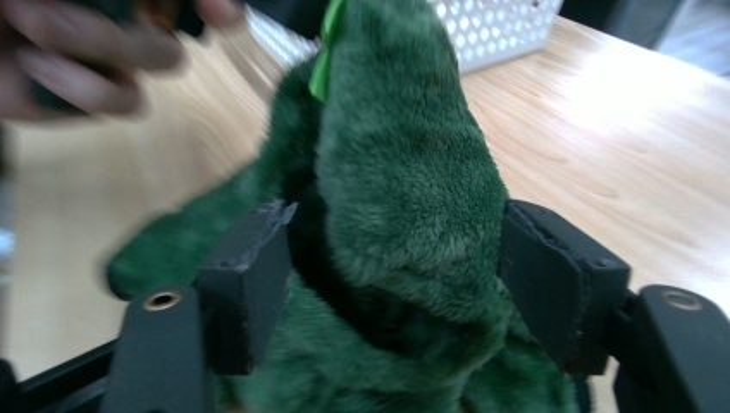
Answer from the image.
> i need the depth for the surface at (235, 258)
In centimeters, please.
Approx. 7.1 centimeters.
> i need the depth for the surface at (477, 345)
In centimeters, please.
Approx. 12.5 centimeters.
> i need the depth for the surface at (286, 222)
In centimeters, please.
Approx. 9.1 centimeters.
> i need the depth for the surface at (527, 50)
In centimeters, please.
Approx. 39.0 centimeters.
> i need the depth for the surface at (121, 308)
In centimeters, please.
Approx. 19.1 centimeters.
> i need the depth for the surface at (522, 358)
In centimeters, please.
Approx. 16.3 centimeters.
